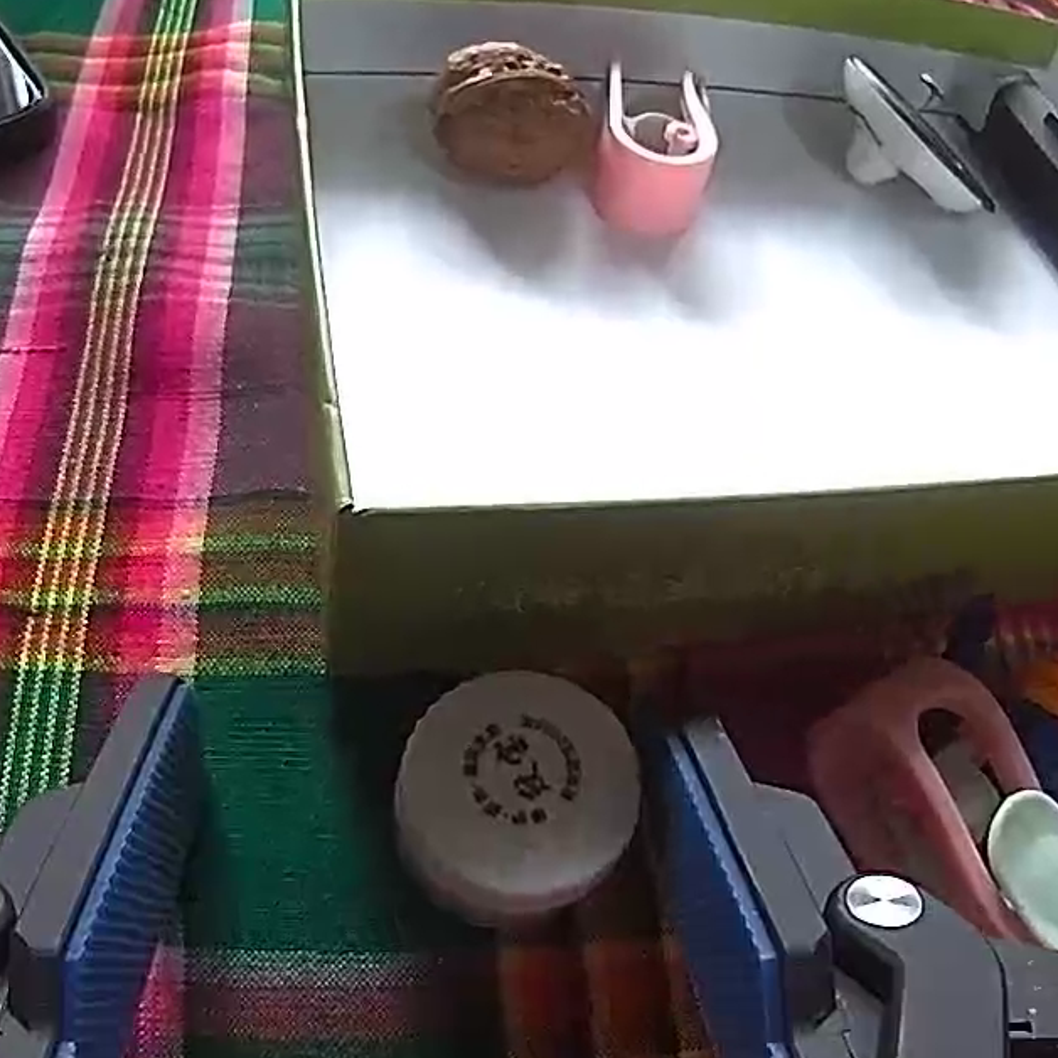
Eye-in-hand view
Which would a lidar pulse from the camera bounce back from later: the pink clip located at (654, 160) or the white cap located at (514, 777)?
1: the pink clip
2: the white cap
1
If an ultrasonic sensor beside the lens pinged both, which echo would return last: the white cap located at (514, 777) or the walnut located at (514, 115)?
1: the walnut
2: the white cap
1
